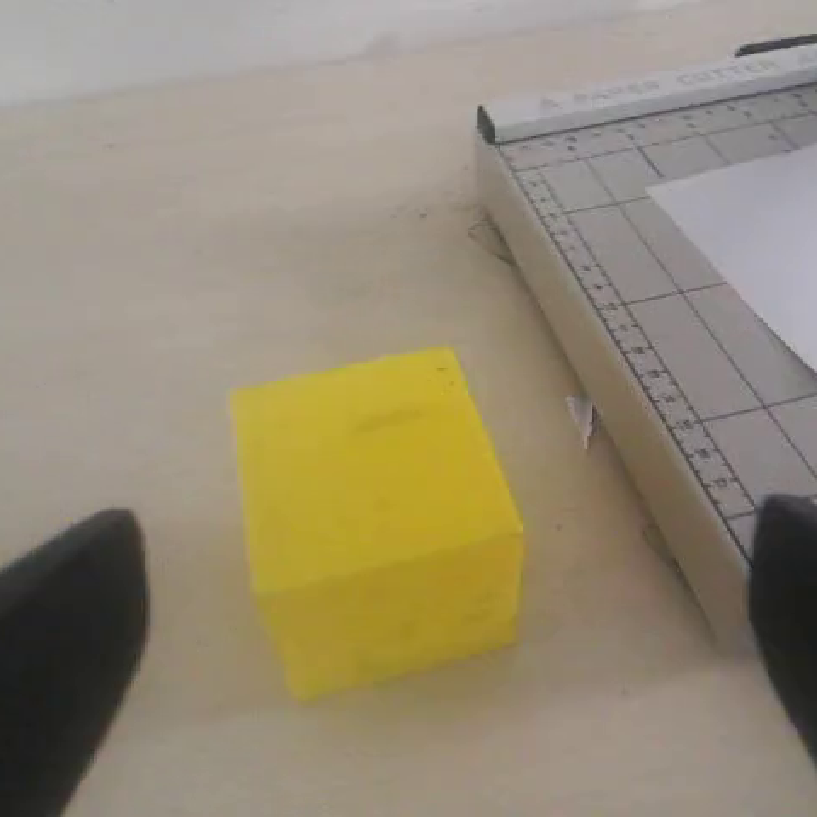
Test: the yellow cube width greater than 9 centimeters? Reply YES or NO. NO.
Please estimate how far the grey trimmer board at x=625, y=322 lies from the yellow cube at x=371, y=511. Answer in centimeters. 11.3 centimeters.
